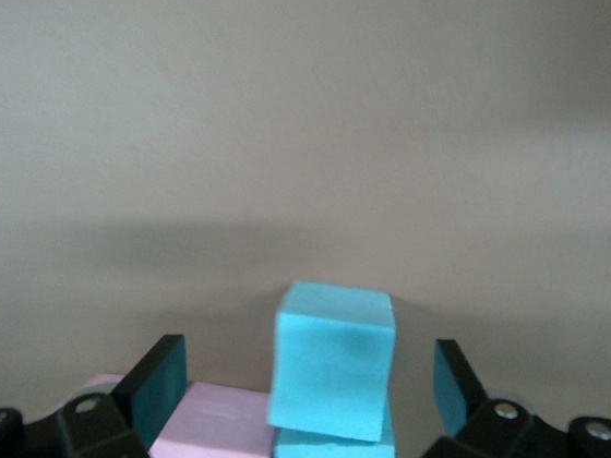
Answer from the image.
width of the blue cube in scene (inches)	2.2
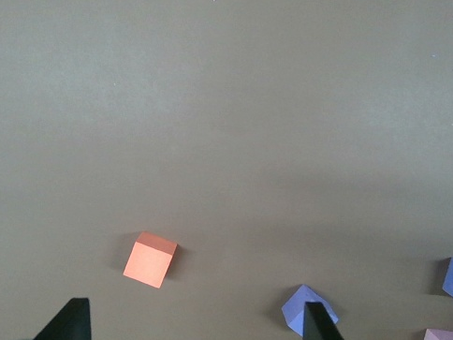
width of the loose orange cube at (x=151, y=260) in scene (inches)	2.5
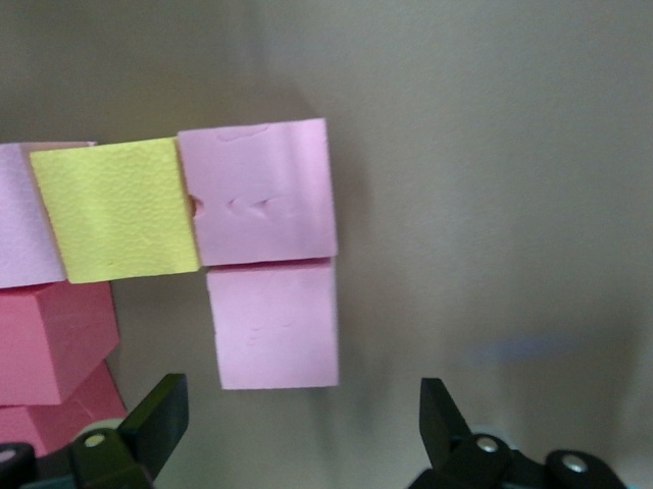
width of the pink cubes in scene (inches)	2.3
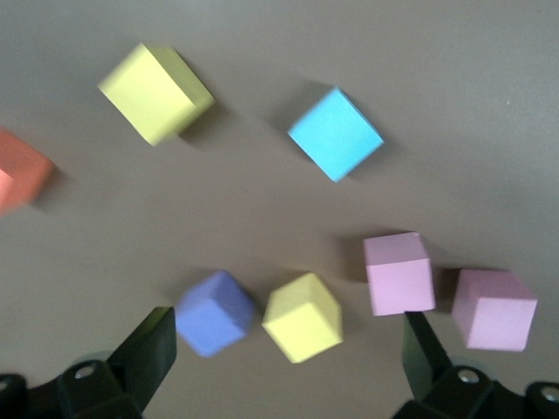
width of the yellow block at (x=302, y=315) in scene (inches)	3.5
